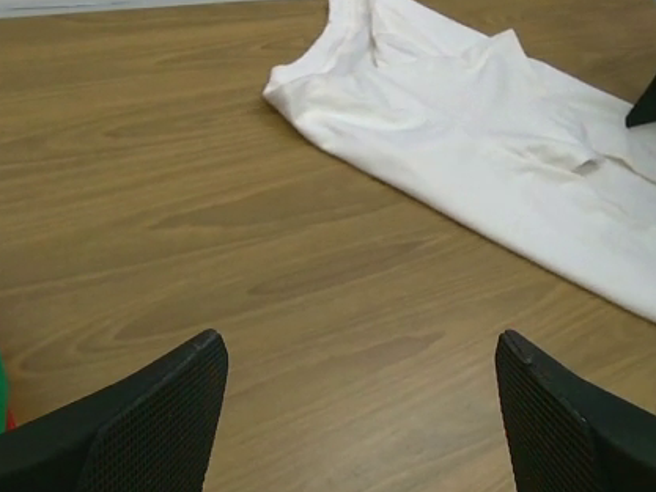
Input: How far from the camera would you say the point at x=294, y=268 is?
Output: approx. 47.5 cm
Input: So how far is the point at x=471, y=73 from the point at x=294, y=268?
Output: approx. 31.4 cm
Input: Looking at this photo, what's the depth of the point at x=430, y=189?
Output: approx. 54.0 cm
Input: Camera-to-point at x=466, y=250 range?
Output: approx. 52.0 cm
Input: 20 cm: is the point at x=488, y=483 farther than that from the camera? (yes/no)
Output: yes
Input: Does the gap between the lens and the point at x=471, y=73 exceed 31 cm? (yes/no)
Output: yes
